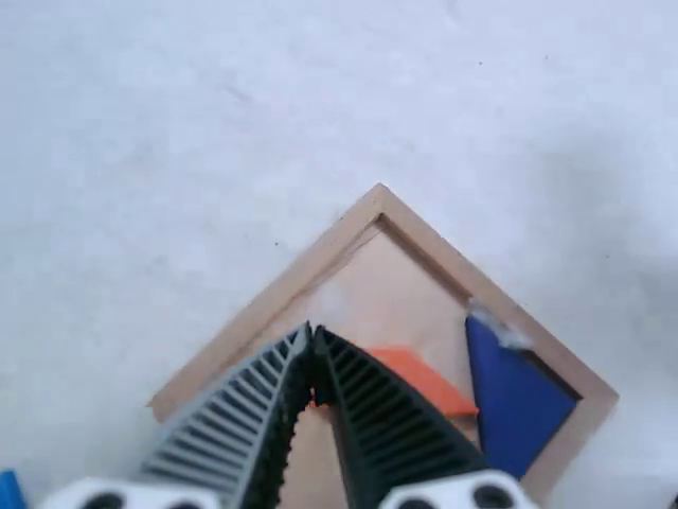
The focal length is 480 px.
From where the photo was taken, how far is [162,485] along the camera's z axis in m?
0.076

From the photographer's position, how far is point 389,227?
0.191m

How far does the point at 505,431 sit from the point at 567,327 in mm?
48

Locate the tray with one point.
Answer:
(318, 261)

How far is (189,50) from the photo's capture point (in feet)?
0.706

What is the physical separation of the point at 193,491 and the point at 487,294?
0.134 meters

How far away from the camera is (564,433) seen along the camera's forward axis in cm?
16.8

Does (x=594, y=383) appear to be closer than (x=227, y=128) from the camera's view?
Yes

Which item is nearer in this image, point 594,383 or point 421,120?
point 594,383

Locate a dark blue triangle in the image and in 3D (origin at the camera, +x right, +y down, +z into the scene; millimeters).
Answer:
(514, 392), at (62, 48, 171)

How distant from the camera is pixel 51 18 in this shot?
21.8cm

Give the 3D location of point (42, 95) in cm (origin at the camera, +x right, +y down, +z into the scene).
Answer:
(-12.9, -7.0, 20.8)

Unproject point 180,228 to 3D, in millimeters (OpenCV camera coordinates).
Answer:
(-64, -11, 193)

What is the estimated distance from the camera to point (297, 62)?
214 mm

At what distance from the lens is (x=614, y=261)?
19.2 centimetres

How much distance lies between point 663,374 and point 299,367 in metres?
0.150

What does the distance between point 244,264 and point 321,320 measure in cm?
3.8

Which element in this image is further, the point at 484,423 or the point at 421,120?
the point at 421,120

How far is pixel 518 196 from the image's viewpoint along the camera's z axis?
0.651ft
